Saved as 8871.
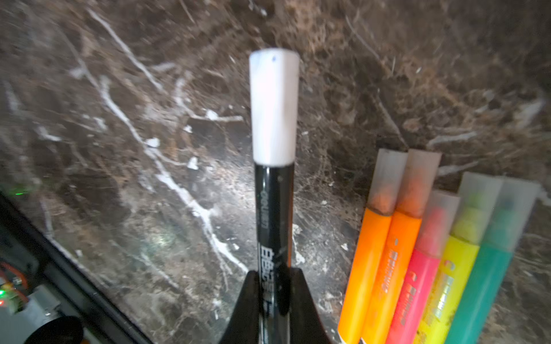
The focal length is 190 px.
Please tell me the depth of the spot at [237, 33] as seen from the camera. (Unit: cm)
12.6cm
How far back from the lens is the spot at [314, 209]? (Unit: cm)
13.7cm
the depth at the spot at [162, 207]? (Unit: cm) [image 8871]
16.9cm
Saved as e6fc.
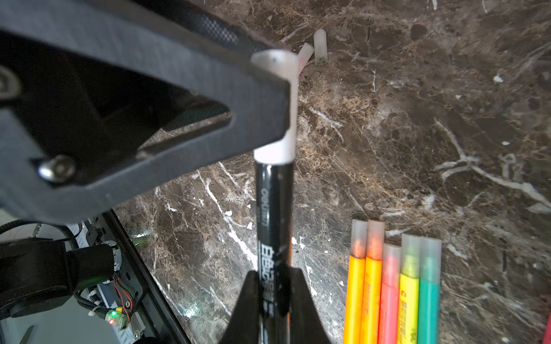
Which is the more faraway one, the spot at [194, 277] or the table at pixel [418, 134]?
The spot at [194, 277]
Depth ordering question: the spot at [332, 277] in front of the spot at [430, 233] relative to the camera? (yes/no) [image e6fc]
No
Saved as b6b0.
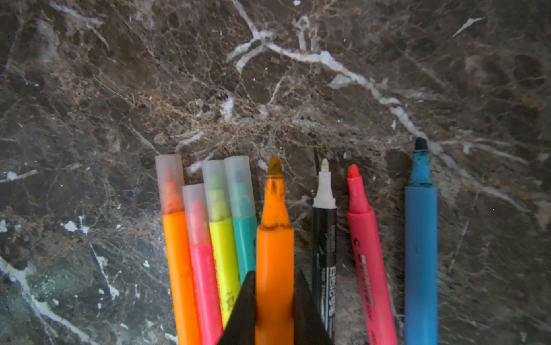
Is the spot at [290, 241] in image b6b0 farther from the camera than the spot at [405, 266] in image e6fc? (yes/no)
No
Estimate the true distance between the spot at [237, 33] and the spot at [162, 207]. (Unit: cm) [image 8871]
14.2cm
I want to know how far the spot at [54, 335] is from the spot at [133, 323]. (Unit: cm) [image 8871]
7.3cm
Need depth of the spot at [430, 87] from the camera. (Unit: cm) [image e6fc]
19.9cm
